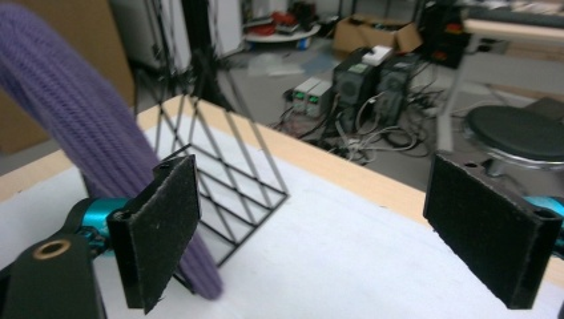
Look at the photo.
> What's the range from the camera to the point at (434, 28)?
Approximately 235 cm.
